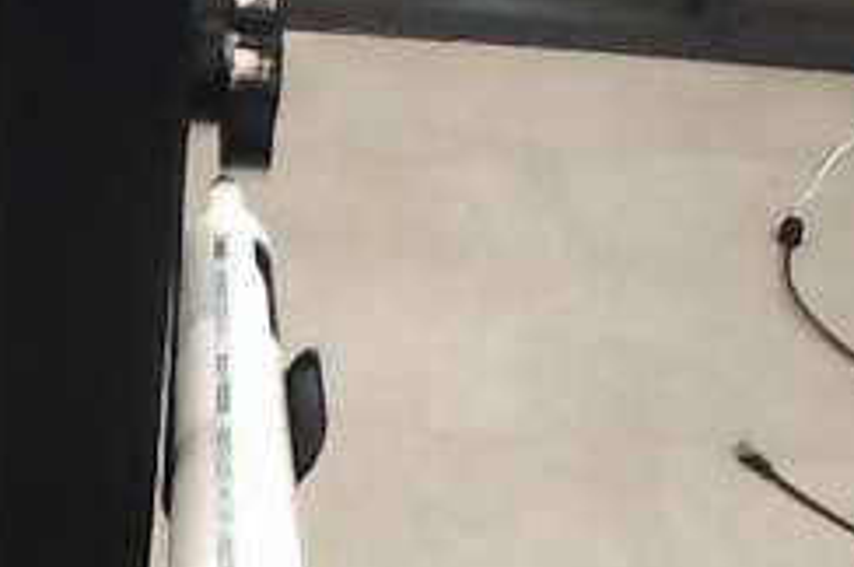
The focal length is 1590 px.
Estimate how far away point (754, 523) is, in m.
1.44
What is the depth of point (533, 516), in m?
1.42
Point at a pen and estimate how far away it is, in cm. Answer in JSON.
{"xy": [239, 516], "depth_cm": 17.5}
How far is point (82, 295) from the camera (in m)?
0.18
